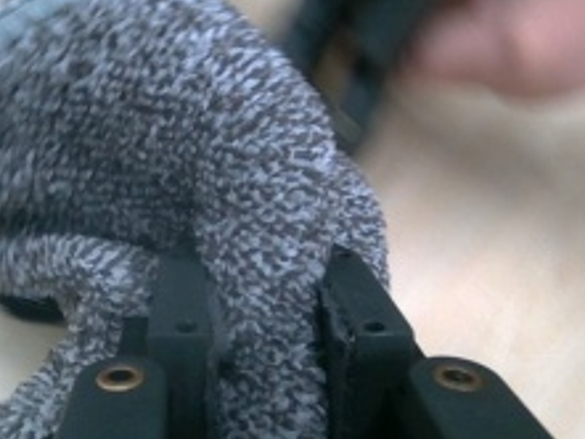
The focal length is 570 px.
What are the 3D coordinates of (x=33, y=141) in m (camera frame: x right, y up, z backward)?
(-0.043, 0.013, -0.091)

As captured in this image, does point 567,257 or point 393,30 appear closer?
point 393,30

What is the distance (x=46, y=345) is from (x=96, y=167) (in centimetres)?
8.7

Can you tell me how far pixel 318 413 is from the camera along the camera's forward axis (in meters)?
0.081

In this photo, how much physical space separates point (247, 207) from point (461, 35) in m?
0.147

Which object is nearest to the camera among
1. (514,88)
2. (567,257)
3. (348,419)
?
(348,419)

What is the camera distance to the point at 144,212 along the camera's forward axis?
94 millimetres

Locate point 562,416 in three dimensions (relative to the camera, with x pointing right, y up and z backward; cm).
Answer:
(9.6, -7.2, -22.1)

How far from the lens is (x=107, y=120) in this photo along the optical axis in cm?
8.8

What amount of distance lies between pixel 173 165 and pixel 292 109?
0.020 m

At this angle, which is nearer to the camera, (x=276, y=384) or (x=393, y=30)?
(x=276, y=384)

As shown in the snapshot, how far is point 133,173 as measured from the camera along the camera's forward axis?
0.091 m

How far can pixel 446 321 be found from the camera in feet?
0.716

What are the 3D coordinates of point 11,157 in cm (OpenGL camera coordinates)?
(-4.8, 1.1, -9.2)

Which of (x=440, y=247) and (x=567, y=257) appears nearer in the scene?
(x=440, y=247)

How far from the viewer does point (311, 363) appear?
0.082m

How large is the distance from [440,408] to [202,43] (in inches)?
2.34

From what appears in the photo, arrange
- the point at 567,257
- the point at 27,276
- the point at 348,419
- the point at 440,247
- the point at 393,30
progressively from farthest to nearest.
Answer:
the point at 567,257, the point at 440,247, the point at 393,30, the point at 27,276, the point at 348,419

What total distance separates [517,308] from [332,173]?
0.557 feet

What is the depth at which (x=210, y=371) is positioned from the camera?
72mm

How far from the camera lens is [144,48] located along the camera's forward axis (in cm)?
8.5

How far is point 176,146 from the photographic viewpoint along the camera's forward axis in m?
0.088

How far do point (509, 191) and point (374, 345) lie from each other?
21.2cm
